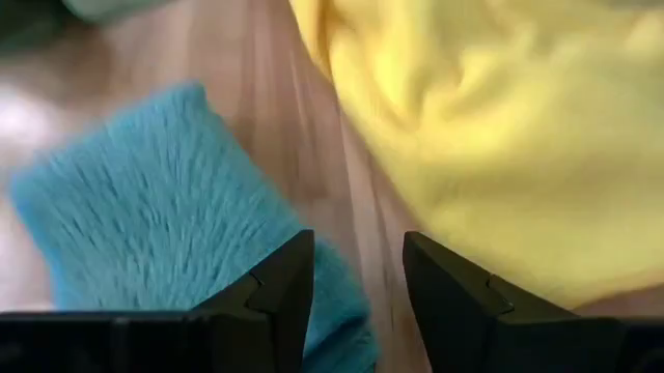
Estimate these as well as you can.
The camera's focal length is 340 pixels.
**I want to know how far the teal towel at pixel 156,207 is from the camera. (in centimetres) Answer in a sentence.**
The depth of the teal towel at pixel 156,207 is 12.6 cm.

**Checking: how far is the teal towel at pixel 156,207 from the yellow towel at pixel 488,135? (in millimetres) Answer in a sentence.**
The actual distance between the teal towel at pixel 156,207 and the yellow towel at pixel 488,135 is close to 130 mm.

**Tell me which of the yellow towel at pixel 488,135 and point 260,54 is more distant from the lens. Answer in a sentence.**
For the yellow towel at pixel 488,135 versus point 260,54, the deeper object is point 260,54.

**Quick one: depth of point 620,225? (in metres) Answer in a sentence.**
Relative to the camera, point 620,225 sits at a depth of 0.122 m.

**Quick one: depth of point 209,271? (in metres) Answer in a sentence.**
From the viewpoint of this photo, point 209,271 is 0.119 m away.

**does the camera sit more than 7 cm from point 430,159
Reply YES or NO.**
YES.

